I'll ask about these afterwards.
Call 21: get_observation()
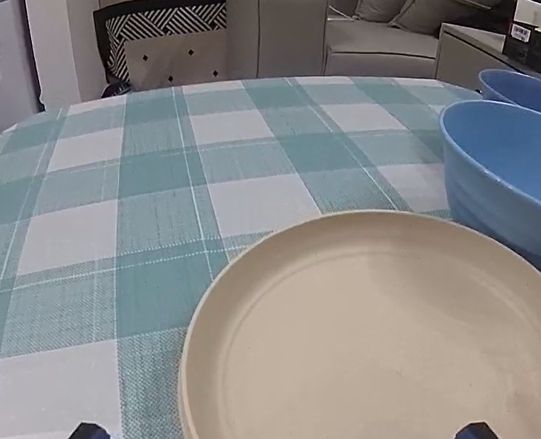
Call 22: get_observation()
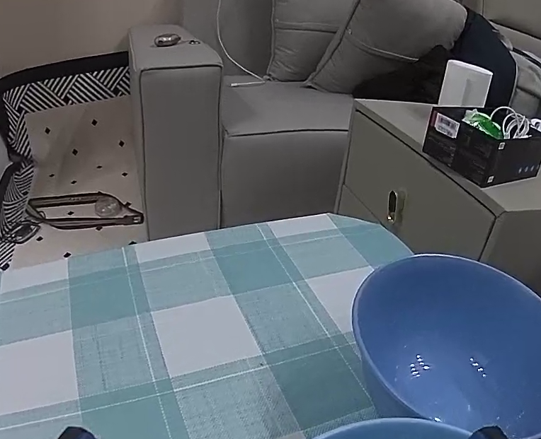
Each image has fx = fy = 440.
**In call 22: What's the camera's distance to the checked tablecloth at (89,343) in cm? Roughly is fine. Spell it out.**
Thirty-three centimetres.

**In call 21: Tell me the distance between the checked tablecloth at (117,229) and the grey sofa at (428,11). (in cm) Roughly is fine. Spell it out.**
One hundred forty-one centimetres.

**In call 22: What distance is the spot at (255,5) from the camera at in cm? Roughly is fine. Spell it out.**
One hundred forty-one centimetres.

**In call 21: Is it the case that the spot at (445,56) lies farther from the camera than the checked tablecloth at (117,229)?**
Yes.

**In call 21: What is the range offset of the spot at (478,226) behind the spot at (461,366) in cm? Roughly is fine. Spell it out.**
Four centimetres.

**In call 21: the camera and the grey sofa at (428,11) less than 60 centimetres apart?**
No.

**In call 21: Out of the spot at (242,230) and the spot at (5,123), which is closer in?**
The spot at (242,230).

